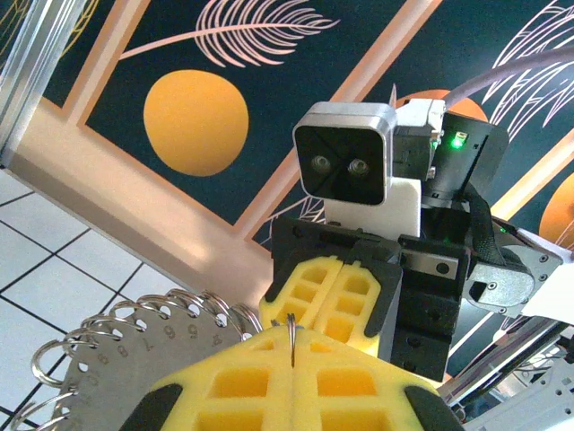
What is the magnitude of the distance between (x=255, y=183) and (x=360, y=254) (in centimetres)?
48.5

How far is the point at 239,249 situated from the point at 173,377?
24.22 inches

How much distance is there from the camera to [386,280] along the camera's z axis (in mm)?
149

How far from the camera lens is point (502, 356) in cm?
71.2

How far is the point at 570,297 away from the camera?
10.89 inches

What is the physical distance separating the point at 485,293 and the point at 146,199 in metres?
0.567

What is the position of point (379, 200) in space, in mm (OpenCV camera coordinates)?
(44, -8, 163)

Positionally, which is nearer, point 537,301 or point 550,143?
point 537,301

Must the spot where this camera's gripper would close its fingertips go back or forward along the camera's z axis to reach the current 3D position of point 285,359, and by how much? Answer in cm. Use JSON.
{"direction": "back", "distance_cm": 2.0}

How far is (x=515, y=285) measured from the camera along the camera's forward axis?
242 millimetres

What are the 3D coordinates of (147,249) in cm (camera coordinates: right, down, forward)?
(-25.7, 5.9, 66.1)

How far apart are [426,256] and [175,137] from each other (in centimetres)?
52.9

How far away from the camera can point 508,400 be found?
0.409 m

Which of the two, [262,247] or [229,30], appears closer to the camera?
[229,30]

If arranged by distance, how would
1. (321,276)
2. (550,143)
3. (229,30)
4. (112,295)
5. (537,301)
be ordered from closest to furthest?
(321,276), (537,301), (112,295), (229,30), (550,143)

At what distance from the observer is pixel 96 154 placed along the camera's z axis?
24.32 inches

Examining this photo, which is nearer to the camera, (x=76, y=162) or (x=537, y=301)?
(x=537, y=301)

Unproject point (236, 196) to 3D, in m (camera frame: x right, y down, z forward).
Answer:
(-0.089, -0.039, 0.644)

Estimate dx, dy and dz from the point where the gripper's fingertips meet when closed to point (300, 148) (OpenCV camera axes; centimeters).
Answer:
(0.6, -6.6, 6.9)

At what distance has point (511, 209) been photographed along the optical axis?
2.095 feet

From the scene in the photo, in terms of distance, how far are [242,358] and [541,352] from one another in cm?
80.0

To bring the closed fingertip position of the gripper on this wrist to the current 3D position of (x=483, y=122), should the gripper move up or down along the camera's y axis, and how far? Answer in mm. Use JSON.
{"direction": "up", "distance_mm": 92}

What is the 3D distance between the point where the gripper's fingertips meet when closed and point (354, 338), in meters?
0.044

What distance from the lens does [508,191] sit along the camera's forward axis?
62.7 centimetres

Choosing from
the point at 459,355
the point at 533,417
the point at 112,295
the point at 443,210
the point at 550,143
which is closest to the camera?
the point at 443,210

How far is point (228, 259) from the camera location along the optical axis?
68.5 centimetres

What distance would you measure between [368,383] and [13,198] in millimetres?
615
